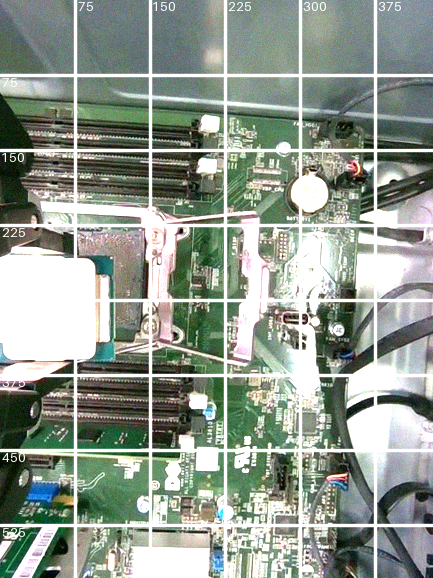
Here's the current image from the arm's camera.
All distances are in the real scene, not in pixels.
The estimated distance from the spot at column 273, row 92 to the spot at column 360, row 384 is 165 mm.
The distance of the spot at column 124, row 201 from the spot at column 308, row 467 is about 174 mm.
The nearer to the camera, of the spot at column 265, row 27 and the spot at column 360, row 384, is the spot at column 265, row 27.
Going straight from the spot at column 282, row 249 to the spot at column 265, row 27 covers 99 mm.
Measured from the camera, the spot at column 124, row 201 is 187 mm away.
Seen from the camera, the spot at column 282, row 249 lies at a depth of 192 mm.
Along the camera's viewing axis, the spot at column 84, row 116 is 185 mm out.
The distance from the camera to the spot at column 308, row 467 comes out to 195 mm.
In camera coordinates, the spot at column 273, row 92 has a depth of 170 mm.
